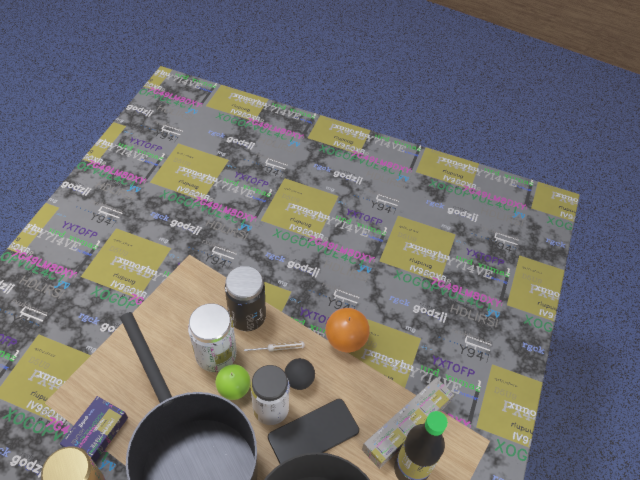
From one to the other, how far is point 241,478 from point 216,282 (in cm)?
39.6

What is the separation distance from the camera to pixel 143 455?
1.075 meters

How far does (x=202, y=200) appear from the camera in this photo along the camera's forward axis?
1.440 m

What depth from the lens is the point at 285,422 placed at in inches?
45.37

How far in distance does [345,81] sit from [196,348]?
1.920 metres

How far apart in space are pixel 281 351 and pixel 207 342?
0.178m

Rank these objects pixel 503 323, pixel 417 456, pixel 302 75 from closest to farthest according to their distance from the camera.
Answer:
pixel 417 456
pixel 503 323
pixel 302 75

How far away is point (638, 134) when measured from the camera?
270.1 cm

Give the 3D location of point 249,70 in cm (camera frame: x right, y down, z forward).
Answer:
(-30.8, -74.0, 282.5)

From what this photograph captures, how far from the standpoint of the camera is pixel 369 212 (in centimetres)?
144.1

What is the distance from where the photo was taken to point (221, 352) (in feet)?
3.742

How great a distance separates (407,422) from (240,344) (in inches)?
13.58

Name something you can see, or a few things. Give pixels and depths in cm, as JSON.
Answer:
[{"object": "bottle", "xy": [422, 448], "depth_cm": 97.1}, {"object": "phone", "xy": [314, 431], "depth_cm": 113.7}]

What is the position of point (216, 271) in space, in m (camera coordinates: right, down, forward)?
(-0.213, 0.065, 1.331)

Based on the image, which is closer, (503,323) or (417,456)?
(417,456)

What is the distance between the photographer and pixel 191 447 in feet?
3.658

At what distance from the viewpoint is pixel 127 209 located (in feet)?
4.643

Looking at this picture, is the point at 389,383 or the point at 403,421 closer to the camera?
the point at 403,421
